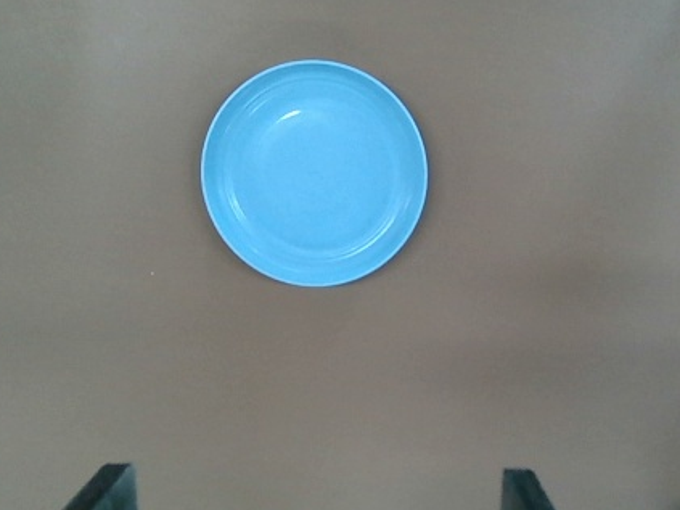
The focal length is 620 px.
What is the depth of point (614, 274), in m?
0.59
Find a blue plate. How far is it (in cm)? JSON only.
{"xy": [314, 161], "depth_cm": 56.0}
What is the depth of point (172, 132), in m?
0.56
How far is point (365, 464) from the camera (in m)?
0.63
